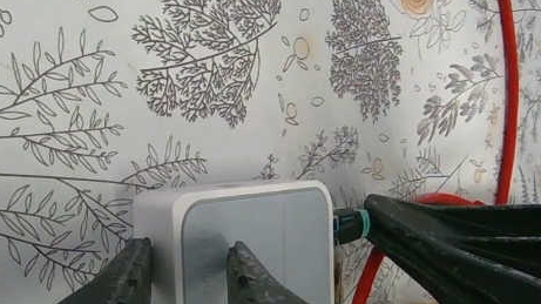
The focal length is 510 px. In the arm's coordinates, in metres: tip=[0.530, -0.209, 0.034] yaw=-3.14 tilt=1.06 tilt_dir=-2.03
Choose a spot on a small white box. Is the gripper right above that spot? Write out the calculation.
Small white box: pixel (268, 215)
Spot straight below the gripper: (188, 251)
Gap right in the image ≈ 0.027 m
Gap up in the image ≈ 0.011 m
Image right, in the arm's axes = (cos(yaw), sin(yaw)) = (cos(-3.14), sin(-3.14)) = (-1.000, -0.002)
Image up, in the arm's axes = (-sin(yaw), cos(yaw)) = (0.002, -1.000)
Move = gap right × image right + gap up × image up = 0.027 × (-1.000, -0.002) + 0.011 × (0.002, -1.000) = (-0.027, -0.011) m
Goal = tip + move = (0.530, -0.209) + (-0.027, -0.011) = (0.503, -0.220) m
Distance to move = √((-0.027)² + (-0.011)²) = 0.029 m
Lined up (within 0.02 m)? 0.029 ≥ 0.02, so no
